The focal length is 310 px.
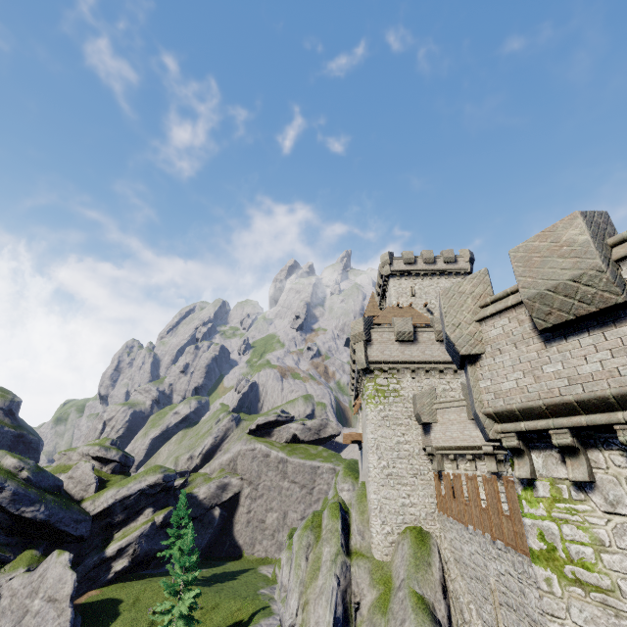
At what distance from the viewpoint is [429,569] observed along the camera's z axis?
54.9ft

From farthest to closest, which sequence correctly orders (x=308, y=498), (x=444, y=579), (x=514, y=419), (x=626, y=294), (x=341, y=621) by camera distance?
(x=308, y=498), (x=444, y=579), (x=341, y=621), (x=514, y=419), (x=626, y=294)

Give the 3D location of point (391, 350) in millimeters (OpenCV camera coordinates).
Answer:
(5893, 2780, 23719)

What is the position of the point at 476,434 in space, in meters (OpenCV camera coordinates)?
(8.95, 6.64, 17.20)

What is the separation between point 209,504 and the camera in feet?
177

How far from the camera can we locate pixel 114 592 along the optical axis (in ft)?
124

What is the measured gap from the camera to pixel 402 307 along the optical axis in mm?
38375

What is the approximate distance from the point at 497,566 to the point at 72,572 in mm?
42582

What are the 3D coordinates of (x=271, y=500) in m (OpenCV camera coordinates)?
(-7.19, 32.22, 54.12)

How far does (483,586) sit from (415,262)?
34.0 meters

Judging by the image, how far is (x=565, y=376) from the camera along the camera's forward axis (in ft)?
18.5

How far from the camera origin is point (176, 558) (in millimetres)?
29969

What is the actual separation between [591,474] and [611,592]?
1.67m

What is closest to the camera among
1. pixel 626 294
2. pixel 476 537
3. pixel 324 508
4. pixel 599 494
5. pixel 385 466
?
pixel 626 294

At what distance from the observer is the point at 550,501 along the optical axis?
19.4ft

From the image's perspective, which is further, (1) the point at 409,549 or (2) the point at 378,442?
(2) the point at 378,442

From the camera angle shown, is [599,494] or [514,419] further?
[514,419]

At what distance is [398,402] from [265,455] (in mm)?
43660

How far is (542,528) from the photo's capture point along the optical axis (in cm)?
593

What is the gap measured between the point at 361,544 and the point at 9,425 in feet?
224

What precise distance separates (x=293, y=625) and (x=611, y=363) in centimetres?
1938

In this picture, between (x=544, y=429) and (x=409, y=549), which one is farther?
(x=409, y=549)

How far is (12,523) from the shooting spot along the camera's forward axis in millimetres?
35750
